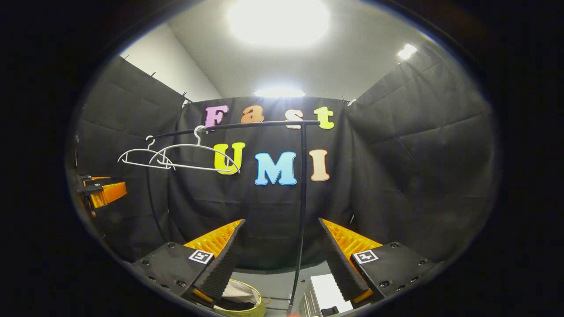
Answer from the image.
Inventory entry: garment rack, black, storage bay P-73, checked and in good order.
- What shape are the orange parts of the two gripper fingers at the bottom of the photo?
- They are wedge-shaped, narrowing to a point.
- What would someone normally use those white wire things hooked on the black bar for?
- Hanging up clothes
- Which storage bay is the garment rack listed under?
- Bay P-73
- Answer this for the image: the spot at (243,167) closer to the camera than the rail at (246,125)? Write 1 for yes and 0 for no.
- 0
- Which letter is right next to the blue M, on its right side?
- The letter I
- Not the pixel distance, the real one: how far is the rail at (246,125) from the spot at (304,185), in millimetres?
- 304 mm
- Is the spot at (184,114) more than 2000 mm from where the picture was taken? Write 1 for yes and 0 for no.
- 0
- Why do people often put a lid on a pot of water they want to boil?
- The lid keeps heat in, so the water boils sooner.
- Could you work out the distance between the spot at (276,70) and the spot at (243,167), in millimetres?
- 2262 mm
